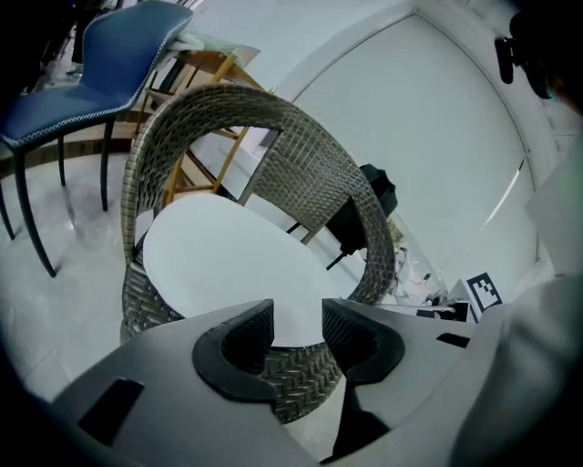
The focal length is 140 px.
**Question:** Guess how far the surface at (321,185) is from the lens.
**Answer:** Approx. 385 millimetres

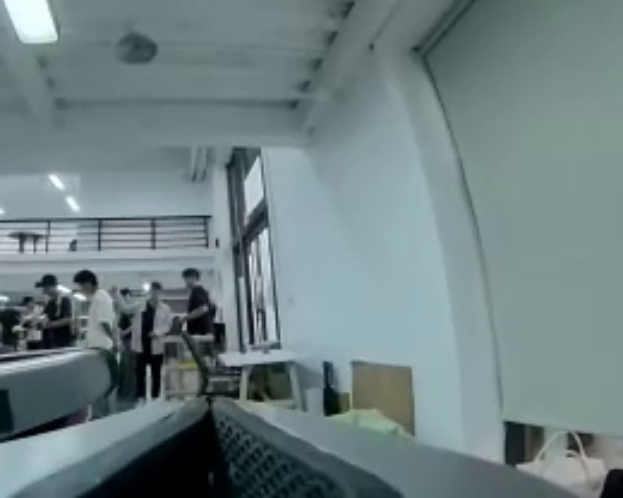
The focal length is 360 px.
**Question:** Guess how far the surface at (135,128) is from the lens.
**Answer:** Approx. 2217 millimetres

